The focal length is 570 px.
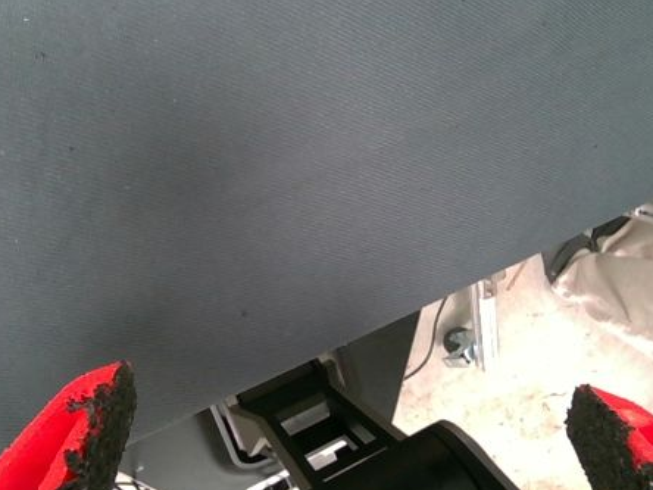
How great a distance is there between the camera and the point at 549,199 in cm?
22.0

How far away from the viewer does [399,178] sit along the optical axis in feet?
0.626

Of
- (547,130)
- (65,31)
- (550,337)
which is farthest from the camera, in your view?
(550,337)

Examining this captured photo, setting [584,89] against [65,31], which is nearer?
[65,31]

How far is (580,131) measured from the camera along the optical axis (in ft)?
0.710

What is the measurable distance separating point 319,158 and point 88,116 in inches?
2.65

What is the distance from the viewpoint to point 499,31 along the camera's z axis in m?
0.190

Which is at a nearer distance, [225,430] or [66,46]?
[66,46]

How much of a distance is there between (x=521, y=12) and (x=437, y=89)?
0.127ft

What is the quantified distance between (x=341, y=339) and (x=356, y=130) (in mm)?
72

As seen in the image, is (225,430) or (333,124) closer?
(333,124)

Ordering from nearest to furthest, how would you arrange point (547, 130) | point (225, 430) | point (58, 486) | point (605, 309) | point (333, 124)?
point (58, 486), point (333, 124), point (547, 130), point (225, 430), point (605, 309)

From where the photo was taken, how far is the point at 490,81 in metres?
0.194

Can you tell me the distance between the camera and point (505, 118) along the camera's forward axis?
0.201 meters

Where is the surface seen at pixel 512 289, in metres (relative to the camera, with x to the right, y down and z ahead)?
(0.451, 0.108, 1.409)

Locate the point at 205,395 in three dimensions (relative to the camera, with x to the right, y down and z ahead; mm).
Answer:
(-40, 49, 185)

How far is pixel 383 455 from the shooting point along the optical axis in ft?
1.628

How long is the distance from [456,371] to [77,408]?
4.621 ft

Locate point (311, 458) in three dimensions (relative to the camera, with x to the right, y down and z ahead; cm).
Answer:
(-2.0, 27.2, 72.2)

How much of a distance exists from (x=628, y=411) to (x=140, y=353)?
13.3 centimetres

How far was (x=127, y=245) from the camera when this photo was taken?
0.526 feet

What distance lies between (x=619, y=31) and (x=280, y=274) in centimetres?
15.0

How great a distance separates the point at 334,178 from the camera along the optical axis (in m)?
0.181
